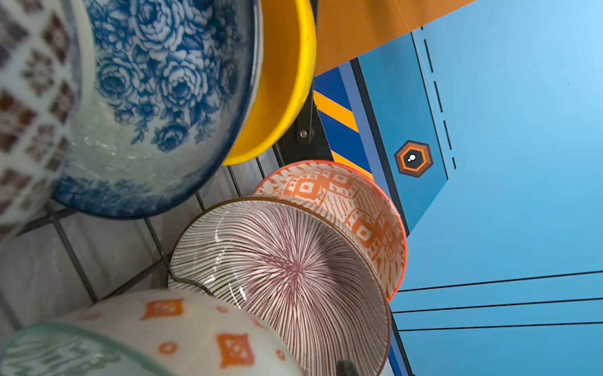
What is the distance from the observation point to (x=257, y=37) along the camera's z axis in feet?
0.303

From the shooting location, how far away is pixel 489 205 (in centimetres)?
38.1

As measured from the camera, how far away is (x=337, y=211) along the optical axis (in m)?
0.248

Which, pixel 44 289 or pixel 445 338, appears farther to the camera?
pixel 445 338

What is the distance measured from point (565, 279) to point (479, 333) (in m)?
0.134

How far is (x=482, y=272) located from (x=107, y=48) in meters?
0.459

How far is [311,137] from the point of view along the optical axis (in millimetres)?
252

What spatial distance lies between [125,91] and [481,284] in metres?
0.460

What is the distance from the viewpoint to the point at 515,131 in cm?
34.4

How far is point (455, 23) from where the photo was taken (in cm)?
33.1

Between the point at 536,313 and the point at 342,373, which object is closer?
the point at 342,373

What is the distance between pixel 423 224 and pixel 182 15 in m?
0.377

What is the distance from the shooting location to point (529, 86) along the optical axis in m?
0.326

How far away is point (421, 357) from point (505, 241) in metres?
0.235

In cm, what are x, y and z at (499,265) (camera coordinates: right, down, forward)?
(26.1, 9.6, 40.0)

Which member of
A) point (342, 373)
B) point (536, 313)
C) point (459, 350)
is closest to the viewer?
point (342, 373)

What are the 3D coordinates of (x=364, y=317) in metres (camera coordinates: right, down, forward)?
(0.032, 0.061, 0.152)

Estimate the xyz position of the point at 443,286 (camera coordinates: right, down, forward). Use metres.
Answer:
(0.206, 0.134, 0.440)

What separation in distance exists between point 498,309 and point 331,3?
17.13 inches

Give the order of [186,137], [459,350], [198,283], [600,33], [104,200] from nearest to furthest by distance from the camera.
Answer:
[104,200] → [186,137] → [198,283] → [600,33] → [459,350]

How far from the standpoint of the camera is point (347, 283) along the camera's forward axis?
164 millimetres

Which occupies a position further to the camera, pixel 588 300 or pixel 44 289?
pixel 588 300

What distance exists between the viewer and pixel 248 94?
0.094 meters
